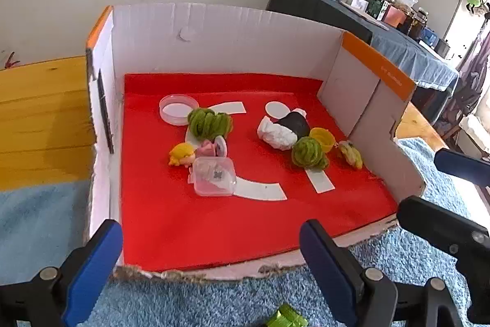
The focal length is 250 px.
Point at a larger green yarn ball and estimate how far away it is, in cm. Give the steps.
Pixel: (206, 125)
Opposite edges: (188, 123), (232, 125)
Size in pixels = √((232 − 188)² + (125 − 123)²) = 44 px
Real size ≈ 4.0 cm
Distance from the camera = focal length × real size / size in pixels = 250 × 4.0 / 44 = 22.7 cm
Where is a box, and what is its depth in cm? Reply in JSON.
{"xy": [364, 92], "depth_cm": 24.9}
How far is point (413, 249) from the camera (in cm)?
18.7
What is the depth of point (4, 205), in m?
0.16
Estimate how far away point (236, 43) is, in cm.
26.0
